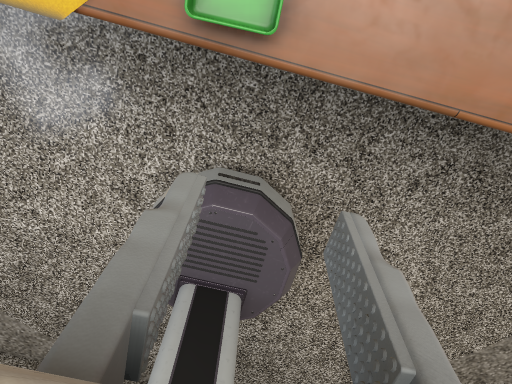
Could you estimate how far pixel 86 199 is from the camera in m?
1.290

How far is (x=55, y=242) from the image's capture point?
1.378 meters

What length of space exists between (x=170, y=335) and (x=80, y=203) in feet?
2.201

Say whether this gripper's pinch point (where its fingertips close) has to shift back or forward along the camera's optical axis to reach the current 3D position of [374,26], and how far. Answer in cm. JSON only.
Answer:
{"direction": "forward", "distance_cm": 20.2}

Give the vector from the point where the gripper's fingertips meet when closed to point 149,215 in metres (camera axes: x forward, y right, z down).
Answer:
(-0.049, -0.035, 0.001)

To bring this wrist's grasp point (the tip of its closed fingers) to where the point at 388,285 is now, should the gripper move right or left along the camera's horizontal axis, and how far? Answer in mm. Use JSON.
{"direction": "right", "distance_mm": 32}

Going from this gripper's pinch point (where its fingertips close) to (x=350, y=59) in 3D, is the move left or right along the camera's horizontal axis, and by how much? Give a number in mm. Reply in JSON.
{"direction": "right", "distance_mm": 94}

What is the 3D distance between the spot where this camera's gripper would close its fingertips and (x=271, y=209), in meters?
0.918

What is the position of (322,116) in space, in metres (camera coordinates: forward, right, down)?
(1.131, 0.219, -0.249)

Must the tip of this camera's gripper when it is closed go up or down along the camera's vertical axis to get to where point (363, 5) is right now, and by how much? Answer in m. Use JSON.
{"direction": "up", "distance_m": 0.191}

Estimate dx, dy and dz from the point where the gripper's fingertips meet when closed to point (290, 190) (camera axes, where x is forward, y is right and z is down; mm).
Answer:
(1103, 120, -11)

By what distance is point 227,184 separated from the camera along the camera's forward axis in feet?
3.458

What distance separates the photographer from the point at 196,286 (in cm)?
109.7

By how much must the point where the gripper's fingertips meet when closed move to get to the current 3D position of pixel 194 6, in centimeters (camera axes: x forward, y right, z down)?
(19.5, -6.6, -19.0)

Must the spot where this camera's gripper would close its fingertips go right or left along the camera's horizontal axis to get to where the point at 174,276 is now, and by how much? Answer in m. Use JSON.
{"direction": "left", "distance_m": 0.027}

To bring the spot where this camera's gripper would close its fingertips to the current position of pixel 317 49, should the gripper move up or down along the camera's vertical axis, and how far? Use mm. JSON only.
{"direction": "up", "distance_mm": 155}

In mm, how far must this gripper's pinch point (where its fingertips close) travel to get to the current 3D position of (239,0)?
275

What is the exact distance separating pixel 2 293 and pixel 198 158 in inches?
43.58

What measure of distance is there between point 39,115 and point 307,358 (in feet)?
4.920

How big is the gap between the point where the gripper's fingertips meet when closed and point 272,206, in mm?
924
